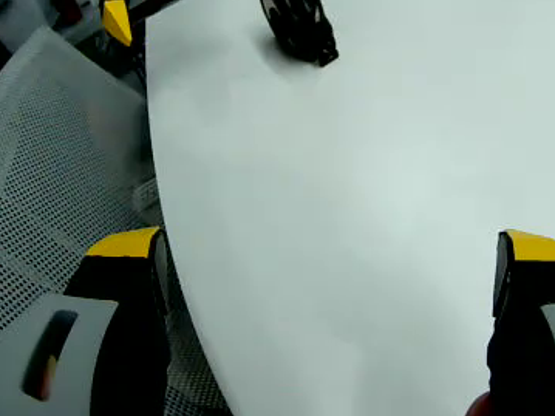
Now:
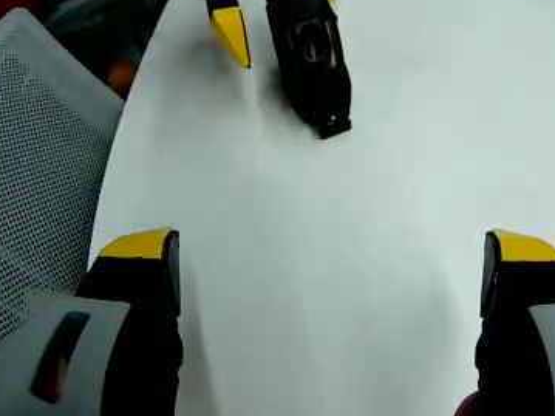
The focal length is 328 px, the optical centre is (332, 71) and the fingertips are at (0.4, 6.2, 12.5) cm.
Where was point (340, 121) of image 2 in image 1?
[329, 54]
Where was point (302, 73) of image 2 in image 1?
[299, 24]
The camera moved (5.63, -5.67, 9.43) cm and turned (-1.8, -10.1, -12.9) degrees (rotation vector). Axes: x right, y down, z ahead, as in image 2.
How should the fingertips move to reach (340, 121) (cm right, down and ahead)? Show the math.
In image 1: (329, 54)
Lens distortion: small
With the camera's turn undone = (329, 54) rotated by (1.8, 10.1, 12.9) degrees = (392, 50)
Disparity in y = 50 - 121 = -71 px
Pixels from centre = 50 - 71 = -21 px
Depth = (focal length · move down - pixels from centre · move ahead) / disparity = (328 · (-5.67) - (-21) · 9.43) / (-71) = (-1859.76 - (-198.03)) / (-71) = -1661.73 / (-71) = 23.4 cm
Right of the camera = (x - centre x) · depth / focal length = (340 - 332) · 23.4 / 328 = 0.6 cm
Down from the camera = (y - centre y) · depth / focal length = (121 - 71) · 23.4 / 328 = 3.6 cm
Offset = (right, down, depth) - fingertips = (0.6, 3.6, 23.4) - (0.4, 6.2, 12.5) = (0.2, -2.6, 10.9) cm
Between the fingers? no
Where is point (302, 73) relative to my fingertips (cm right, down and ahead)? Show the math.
In image 1: (299, 24)
Lens distortion: small
With the camera's turn undone = (299, 24) rotated by (1.8, 10.1, 12.9) degrees = (369, 14)
Disparity in x = 369 - 302 = 67 px
Pixels from centre = 369 - 332 = 37 px
Depth = (focal length · move right - pixels from centre · move ahead) / disparity = (328 · 5.63 - 37 · 9.43) / 67 = (1846.64 - 348.91) / 67 = 1497.73 / 67 = 22.4 cm
Right of the camera = (x - centre x) · depth / focal length = (302 - 332) · 22.4 / 328 = -2.0 cm
Down from the camera = (y - centre y) · depth / focal length = (73 - 71) · 22.4 / 328 = 0.1 cm
Offset = (right, down, depth) - fingertips = (-2.0, 0.1, 22.4) - (0.4, 6.2, 12.5) = (-2.4, -6.1, 9.9) cm
Between the fingers? no
